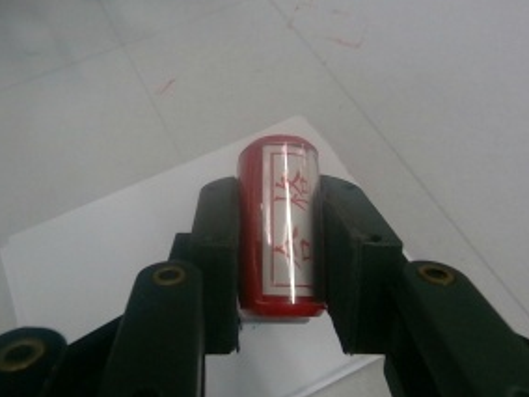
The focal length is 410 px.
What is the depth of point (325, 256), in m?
0.09
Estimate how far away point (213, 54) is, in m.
0.22
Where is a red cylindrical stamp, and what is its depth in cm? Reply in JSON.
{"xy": [278, 161], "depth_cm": 9.7}
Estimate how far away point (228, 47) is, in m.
0.23
